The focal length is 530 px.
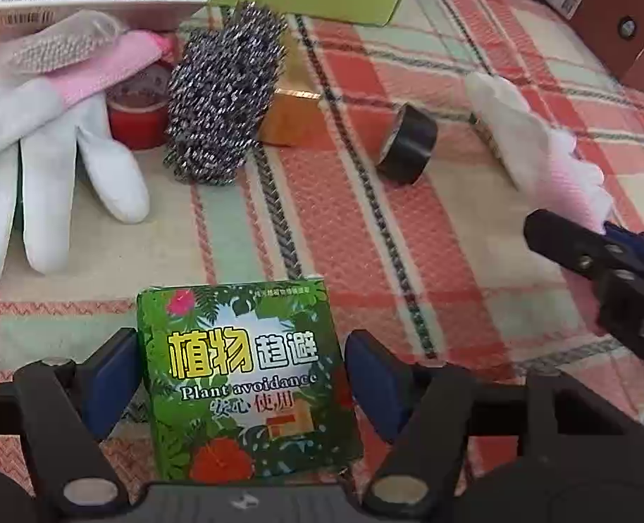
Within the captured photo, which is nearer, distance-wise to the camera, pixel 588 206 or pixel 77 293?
pixel 77 293

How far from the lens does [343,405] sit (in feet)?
0.485

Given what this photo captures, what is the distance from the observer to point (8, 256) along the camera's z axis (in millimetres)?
169

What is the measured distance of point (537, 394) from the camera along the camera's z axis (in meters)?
0.092

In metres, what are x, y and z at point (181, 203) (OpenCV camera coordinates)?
(-0.058, -0.024, 0.209)

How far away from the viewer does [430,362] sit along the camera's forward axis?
210 millimetres

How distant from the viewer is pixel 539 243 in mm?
218

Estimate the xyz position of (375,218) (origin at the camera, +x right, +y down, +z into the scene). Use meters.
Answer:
(0.025, -0.020, 0.244)

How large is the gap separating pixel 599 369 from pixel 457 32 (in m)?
0.286

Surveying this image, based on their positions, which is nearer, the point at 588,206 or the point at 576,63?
the point at 588,206

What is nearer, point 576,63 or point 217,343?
point 217,343

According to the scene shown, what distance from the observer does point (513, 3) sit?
48.2 cm

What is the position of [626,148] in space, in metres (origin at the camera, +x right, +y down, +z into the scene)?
(0.276, -0.091, 0.404)

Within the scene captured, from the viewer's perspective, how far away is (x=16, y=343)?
15.4 centimetres

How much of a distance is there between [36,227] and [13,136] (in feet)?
0.122

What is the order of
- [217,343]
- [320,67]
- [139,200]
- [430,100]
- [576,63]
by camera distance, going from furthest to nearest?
1. [576,63]
2. [430,100]
3. [320,67]
4. [139,200]
5. [217,343]

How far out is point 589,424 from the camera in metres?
0.085

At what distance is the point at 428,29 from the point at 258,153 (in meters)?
0.221

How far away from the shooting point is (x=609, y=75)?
47.5 cm

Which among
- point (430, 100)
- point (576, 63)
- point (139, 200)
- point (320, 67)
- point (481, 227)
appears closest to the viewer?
point (139, 200)

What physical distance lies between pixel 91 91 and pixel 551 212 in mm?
202

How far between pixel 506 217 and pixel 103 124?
0.705ft

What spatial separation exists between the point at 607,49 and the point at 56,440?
1.953ft
